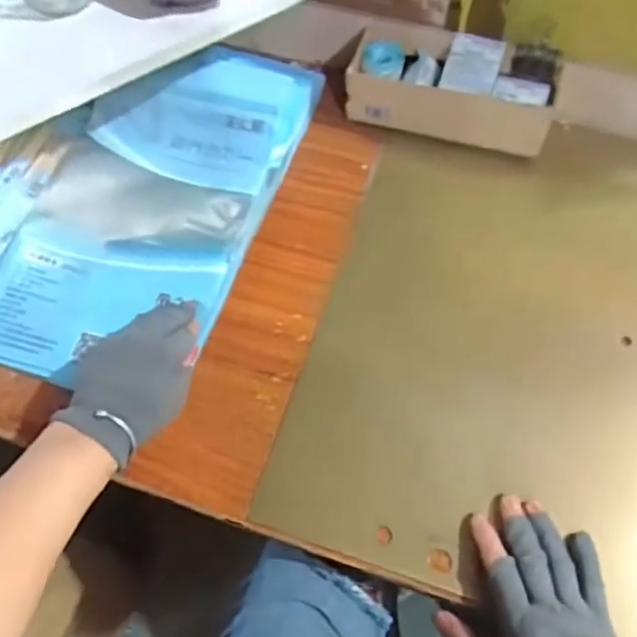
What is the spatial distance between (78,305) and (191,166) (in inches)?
7.33

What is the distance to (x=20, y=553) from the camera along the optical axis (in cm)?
34.9

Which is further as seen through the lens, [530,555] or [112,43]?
[112,43]

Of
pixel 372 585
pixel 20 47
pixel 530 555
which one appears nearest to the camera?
pixel 530 555

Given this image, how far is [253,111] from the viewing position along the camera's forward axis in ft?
2.065

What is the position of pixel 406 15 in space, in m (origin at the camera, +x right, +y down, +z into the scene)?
(0.090, -0.311, 0.639)

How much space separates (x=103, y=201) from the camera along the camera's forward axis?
62.8 cm

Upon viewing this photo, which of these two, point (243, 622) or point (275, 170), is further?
point (275, 170)

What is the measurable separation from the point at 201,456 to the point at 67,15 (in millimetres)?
416

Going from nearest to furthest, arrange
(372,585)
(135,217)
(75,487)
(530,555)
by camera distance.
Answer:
(75,487) < (530,555) < (372,585) < (135,217)

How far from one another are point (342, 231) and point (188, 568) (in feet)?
2.057

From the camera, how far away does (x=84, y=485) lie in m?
0.400

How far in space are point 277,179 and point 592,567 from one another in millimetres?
435

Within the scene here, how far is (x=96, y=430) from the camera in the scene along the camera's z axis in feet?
1.427

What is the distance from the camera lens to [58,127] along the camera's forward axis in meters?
0.625

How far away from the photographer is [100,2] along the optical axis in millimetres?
577

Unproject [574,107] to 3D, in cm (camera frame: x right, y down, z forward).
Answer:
(26.3, -21.7, 63.9)

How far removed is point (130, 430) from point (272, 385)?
5.22 inches

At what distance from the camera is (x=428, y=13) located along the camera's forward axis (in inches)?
24.61

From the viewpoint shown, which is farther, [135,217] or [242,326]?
[135,217]

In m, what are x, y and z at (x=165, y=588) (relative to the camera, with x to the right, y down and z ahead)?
(-0.232, 0.410, 0.944)

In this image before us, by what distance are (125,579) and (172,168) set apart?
2.048ft

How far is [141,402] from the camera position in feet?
1.504
